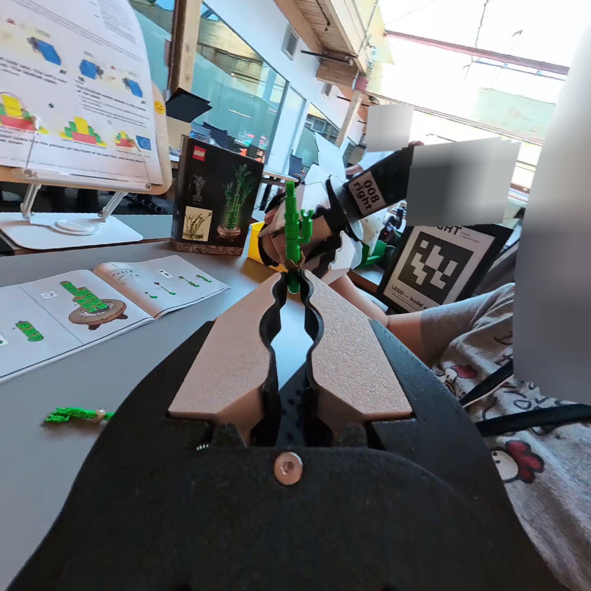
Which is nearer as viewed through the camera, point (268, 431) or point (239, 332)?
point (239, 332)

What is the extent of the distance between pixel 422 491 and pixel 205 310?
477 millimetres

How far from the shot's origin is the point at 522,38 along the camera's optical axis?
4.316 meters

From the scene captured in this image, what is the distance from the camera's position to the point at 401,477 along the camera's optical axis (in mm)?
49

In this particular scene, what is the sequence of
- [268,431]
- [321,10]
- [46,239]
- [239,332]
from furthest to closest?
[321,10] > [46,239] > [268,431] > [239,332]

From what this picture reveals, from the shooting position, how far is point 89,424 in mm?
260

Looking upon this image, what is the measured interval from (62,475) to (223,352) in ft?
0.885

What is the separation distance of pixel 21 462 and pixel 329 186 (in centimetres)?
37.4

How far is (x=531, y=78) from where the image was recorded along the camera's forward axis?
4.662 m

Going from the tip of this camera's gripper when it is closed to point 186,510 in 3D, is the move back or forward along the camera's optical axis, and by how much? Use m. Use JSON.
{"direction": "back", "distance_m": 0.108}

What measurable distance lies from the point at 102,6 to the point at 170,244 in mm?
440

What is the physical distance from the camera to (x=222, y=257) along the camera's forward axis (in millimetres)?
701

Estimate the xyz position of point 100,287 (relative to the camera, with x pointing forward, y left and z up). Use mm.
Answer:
(426, 335, 14)

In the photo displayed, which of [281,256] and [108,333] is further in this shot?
[108,333]

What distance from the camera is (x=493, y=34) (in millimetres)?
4491

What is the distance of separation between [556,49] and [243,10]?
530.2 centimetres

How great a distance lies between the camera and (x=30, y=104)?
39.1cm

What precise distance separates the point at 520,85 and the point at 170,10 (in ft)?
20.177

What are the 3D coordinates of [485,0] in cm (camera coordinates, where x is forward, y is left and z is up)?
(422.6, -323.4, 502.8)

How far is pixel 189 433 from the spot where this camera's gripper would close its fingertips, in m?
0.107

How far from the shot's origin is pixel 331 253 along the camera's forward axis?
20.6 centimetres

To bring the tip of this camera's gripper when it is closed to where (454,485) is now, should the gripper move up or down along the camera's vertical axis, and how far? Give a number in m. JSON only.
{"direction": "down", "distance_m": 0.053}

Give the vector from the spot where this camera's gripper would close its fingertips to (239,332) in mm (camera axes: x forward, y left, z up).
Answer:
(-63, 20, -28)

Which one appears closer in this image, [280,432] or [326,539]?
[326,539]

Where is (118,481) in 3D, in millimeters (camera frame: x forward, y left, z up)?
(52, 37, -39)

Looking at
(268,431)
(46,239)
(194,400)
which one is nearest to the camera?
(194,400)

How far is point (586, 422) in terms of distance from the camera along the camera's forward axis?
0.653 ft
